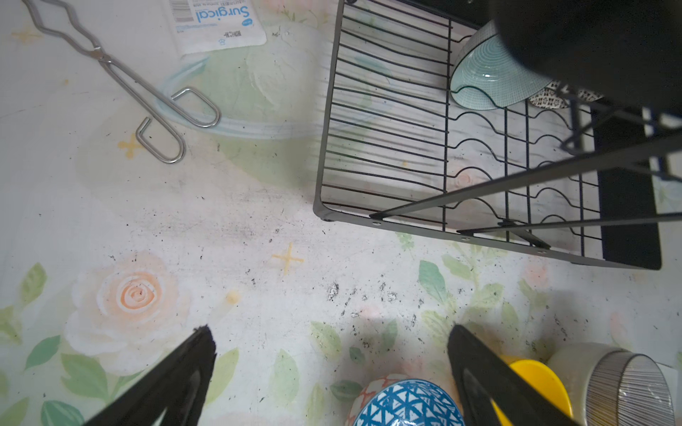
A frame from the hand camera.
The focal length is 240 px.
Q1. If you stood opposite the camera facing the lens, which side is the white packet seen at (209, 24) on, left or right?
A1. right

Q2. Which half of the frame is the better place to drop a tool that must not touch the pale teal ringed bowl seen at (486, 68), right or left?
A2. left

